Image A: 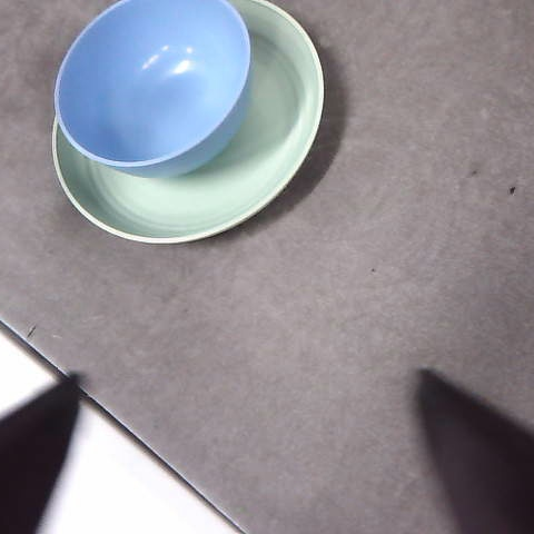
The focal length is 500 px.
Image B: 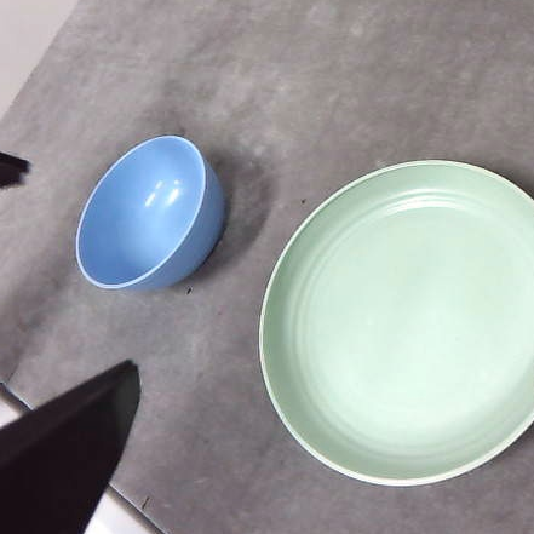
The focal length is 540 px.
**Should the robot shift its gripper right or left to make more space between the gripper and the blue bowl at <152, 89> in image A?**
right

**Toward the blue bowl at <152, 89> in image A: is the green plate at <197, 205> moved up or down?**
up

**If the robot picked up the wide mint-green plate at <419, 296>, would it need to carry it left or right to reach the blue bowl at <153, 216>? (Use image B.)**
left

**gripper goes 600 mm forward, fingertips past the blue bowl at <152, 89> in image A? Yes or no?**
yes

